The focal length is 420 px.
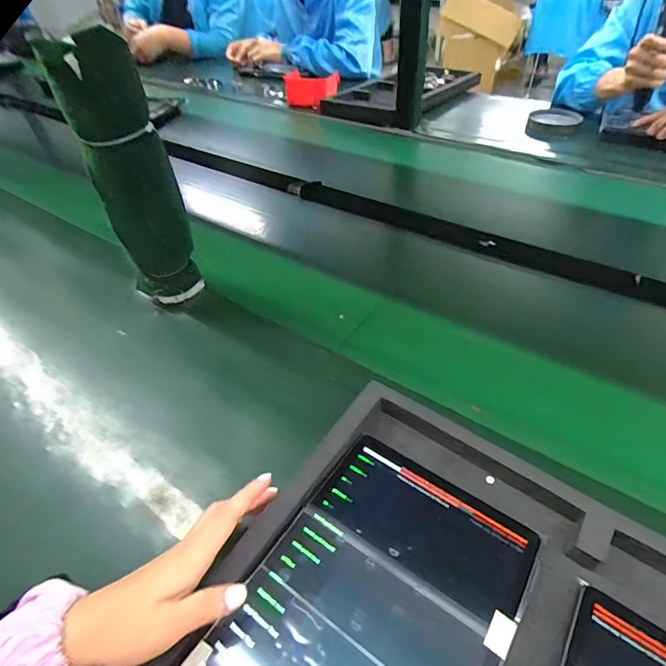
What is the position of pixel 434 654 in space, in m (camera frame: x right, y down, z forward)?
(0.067, 0.211, 0.276)

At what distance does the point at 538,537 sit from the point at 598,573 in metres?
0.047

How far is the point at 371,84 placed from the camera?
41.90 inches

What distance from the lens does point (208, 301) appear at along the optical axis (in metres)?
0.575

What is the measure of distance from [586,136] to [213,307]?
87.4 cm

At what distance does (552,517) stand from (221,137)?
1.001 metres

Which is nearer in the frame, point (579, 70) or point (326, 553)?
point (326, 553)

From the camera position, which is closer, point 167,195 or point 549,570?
point 549,570

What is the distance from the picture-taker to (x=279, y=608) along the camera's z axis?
294 mm

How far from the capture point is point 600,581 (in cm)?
31.2

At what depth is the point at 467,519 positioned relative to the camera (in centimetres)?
33.8

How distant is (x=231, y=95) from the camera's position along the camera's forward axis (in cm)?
113.0

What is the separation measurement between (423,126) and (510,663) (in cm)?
93.6

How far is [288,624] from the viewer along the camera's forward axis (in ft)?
0.942

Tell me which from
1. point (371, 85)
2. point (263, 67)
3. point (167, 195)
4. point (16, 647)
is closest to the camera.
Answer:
point (16, 647)

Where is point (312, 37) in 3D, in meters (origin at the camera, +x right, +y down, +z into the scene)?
(-0.057, -0.823, 1.172)

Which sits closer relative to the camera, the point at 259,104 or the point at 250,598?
the point at 250,598

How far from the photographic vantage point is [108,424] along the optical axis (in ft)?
1.485

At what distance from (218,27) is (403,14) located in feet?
2.907

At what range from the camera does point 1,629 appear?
9.86 inches

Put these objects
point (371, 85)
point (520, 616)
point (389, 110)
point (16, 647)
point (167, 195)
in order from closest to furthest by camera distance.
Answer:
point (16, 647), point (520, 616), point (167, 195), point (389, 110), point (371, 85)

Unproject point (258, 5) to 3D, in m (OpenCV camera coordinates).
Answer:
(-0.247, -1.082, 1.390)

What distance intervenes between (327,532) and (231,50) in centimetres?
138.3
